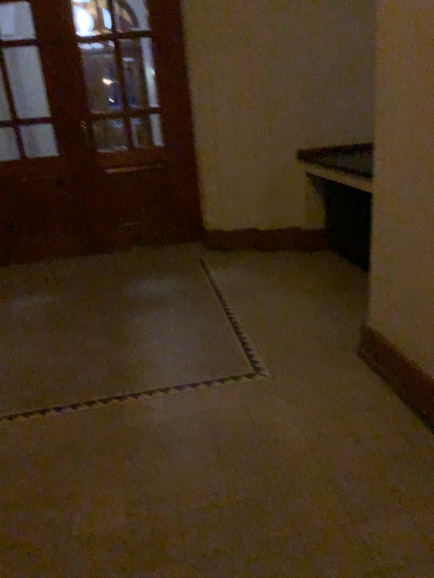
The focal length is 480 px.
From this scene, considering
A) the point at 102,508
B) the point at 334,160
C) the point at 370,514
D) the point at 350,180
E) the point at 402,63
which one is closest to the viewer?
the point at 370,514

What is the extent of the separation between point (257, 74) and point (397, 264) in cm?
282

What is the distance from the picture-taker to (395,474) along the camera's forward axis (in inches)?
75.0

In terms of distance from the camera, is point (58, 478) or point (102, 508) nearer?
point (102, 508)

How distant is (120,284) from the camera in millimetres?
4332

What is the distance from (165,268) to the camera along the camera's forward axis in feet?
15.2

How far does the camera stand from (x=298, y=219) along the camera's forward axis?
4727 mm

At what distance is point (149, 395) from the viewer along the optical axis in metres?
2.61

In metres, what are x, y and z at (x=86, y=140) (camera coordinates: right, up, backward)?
(-1.33, 1.46, -4.92)

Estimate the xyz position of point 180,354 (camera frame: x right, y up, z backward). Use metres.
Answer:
(-0.22, -0.45, -3.02)

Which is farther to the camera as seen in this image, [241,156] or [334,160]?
[241,156]

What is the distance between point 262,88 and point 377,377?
3013 mm

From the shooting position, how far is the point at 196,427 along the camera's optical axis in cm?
232

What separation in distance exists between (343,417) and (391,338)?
0.50 m

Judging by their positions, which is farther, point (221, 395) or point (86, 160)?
point (86, 160)

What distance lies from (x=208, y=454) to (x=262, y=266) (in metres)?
2.56

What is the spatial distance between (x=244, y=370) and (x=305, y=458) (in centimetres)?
80

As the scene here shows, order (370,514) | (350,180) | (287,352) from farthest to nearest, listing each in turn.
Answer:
(350,180), (287,352), (370,514)

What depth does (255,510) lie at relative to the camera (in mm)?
1802

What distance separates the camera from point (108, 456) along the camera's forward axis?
216cm

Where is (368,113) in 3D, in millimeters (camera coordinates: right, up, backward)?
(1424, 1587, -4500)

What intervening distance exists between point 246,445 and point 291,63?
11.5ft

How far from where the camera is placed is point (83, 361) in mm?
3027
